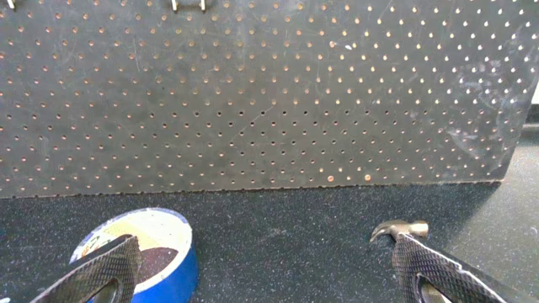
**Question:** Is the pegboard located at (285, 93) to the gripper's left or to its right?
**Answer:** right

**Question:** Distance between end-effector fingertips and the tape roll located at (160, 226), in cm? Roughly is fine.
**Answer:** roughly 20 cm

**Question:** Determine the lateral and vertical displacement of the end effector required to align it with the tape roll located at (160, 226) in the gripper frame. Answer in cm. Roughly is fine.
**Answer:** 11 cm left, 11 cm down

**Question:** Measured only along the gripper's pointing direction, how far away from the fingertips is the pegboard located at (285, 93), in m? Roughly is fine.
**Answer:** roughly 0.26 m

